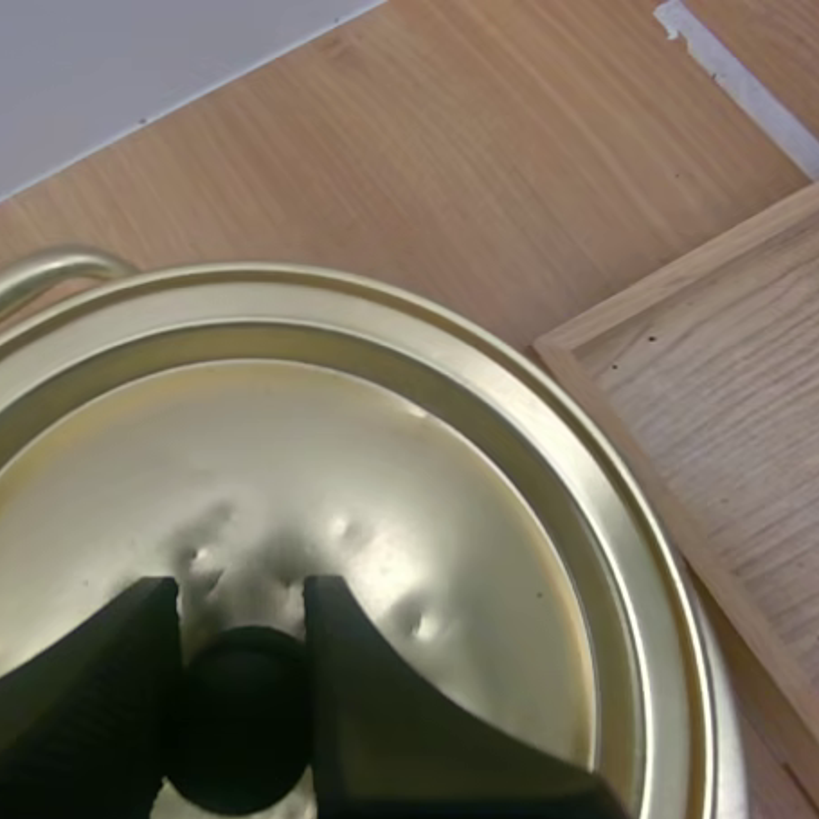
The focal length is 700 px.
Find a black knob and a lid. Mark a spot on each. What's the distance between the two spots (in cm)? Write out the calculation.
Black knob: at (242, 724), depth: about 11.2 cm
Lid: at (267, 450), depth: about 14.3 cm
Offset in the image plane: about 4.3 cm
Depth offset = 14.3 - 11.2 = 3.1 cm
Distance = sqrt(offset in the image plane^2 + depth offset^2) = sqrt(4.3^2 + 3.1^2) = 5.3 cm
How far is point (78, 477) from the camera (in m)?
0.14
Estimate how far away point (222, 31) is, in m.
0.24
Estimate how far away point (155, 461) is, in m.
0.14
